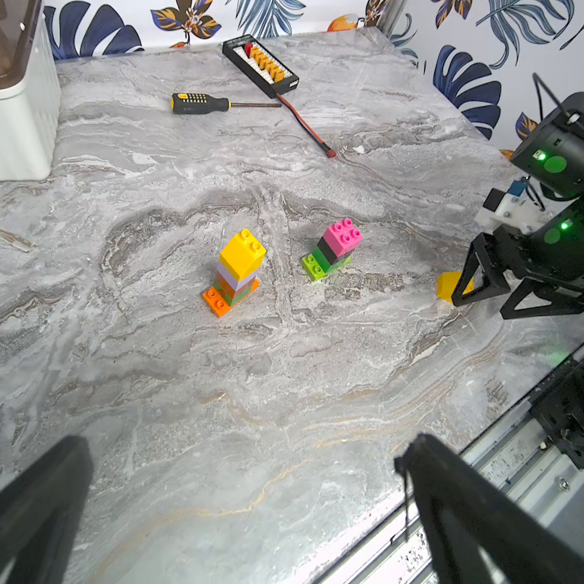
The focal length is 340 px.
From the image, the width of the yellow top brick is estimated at 40 millimetres.
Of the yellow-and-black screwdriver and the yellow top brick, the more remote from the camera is the yellow-and-black screwdriver.
